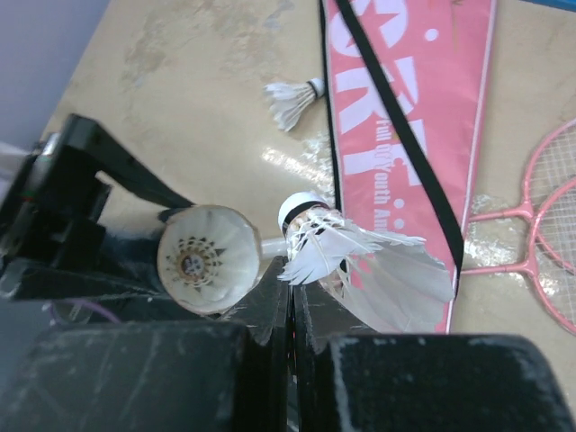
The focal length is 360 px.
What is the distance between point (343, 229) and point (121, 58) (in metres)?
0.661

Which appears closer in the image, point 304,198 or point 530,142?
point 304,198

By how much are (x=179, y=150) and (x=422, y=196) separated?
370 mm

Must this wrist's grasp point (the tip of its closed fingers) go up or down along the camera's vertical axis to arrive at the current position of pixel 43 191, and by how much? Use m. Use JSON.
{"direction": "up", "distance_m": 0.036}

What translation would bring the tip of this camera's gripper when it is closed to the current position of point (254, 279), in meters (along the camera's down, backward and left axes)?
(0.019, -0.078, 0.025)

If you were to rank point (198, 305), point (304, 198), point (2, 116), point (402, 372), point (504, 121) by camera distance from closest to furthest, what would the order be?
point (402, 372) < point (304, 198) < point (198, 305) < point (504, 121) < point (2, 116)

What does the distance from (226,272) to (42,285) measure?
0.110 m

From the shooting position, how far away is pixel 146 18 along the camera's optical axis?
0.621m

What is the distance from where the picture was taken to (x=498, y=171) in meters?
0.416

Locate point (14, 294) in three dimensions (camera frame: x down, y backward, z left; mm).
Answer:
(41, -194, 156)

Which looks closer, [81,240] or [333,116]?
[81,240]

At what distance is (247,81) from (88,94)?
31.7 centimetres

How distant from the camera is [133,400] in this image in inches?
1.16

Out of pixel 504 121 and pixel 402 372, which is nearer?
pixel 402 372

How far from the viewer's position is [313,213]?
0.477 feet

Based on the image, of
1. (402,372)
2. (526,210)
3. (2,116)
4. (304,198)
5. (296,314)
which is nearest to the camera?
(402,372)

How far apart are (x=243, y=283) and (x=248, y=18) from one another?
49.1 cm

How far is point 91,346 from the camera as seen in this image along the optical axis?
3.2cm

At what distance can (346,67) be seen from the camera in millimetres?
470

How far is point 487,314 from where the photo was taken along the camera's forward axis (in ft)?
1.304

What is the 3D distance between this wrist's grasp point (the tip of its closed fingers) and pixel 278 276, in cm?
3.4

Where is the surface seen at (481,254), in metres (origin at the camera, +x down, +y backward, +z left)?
(0.038, -0.408, -0.216)

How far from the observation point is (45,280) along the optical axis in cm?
21.2

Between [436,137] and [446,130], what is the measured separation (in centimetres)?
1.4

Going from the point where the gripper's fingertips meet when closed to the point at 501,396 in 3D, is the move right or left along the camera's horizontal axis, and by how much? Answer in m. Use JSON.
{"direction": "right", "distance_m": 0.019}

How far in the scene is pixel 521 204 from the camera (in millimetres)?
398

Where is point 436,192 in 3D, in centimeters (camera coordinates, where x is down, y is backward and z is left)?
(-3.4, -40.3, -16.2)
